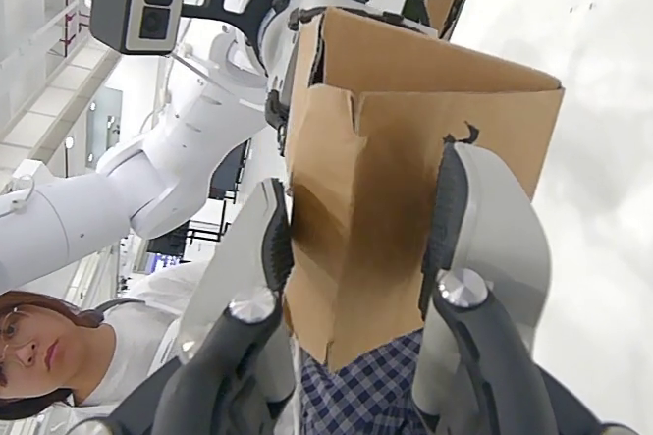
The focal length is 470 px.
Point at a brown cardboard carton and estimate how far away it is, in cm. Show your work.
Pixel: (364, 280)
Opposite edges: (341, 365), (439, 41)
Size in pixels = √((439 − 341)² + (365 − 41)²) = 338 px
Real size ≈ 9.9 cm
Depth = focal length × real size ÷ size in pixels = 470 × 9.9 ÷ 338 = 13.8 cm
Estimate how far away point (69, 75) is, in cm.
560.8
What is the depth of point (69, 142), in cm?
541.5
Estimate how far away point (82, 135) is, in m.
5.509
